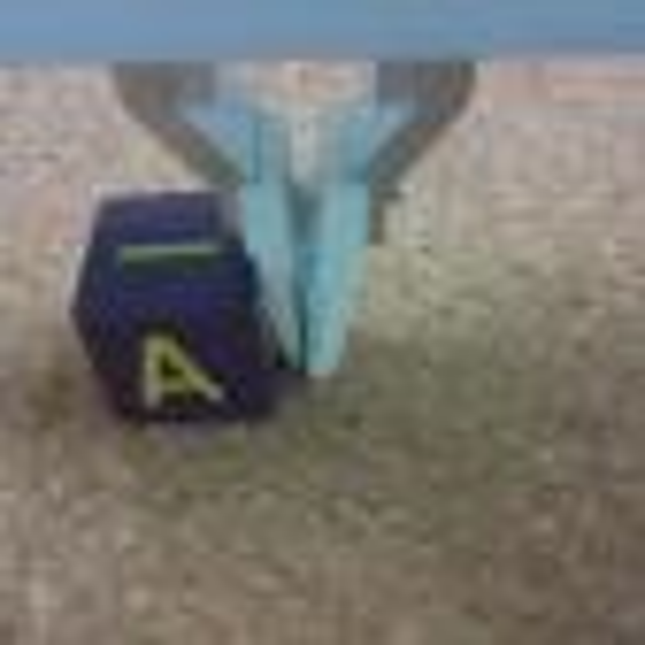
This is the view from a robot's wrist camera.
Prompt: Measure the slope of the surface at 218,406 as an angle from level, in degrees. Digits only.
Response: 89

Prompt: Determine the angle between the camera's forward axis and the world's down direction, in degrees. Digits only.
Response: 41

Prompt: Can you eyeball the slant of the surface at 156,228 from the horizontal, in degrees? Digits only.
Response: 7

